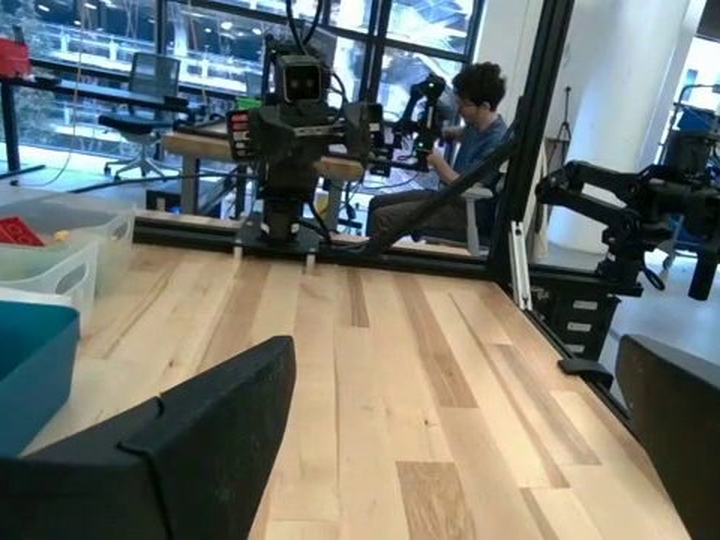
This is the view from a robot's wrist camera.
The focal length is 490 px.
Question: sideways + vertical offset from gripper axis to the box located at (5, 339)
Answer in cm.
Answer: 32.1 centimeters left and 11.3 centimeters down

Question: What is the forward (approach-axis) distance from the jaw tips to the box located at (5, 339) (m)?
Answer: 0.223 meters

